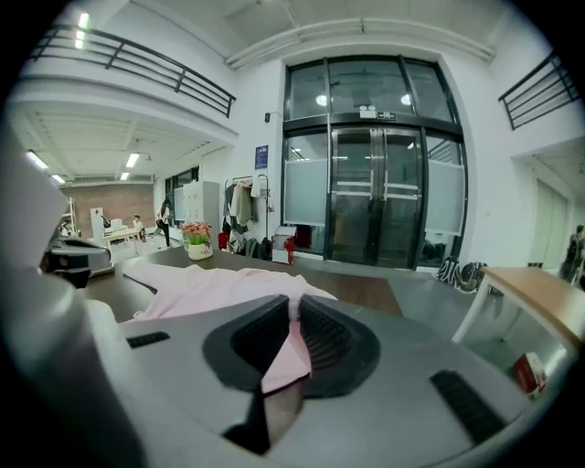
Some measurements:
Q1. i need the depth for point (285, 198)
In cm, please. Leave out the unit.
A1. 271.9

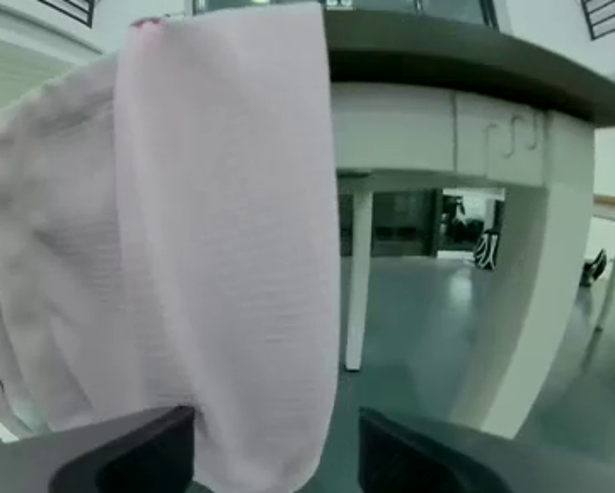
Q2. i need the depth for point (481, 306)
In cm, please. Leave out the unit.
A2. 160.2

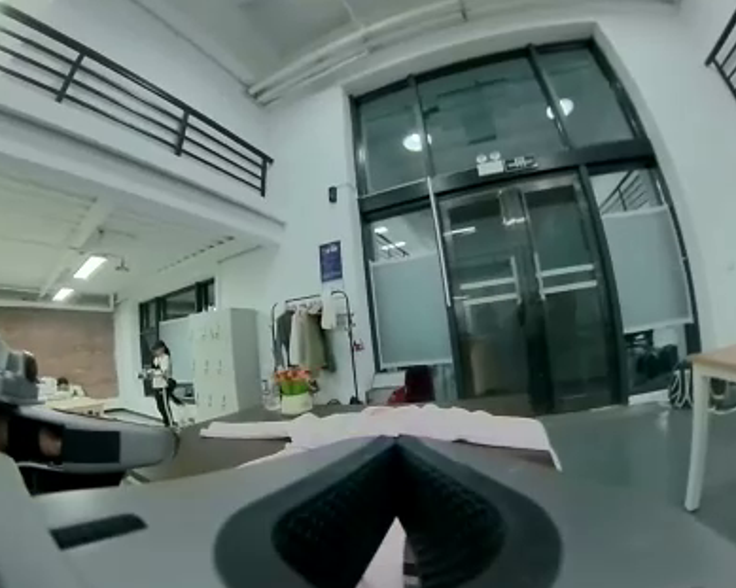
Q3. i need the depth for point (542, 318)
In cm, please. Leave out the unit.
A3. 248.6

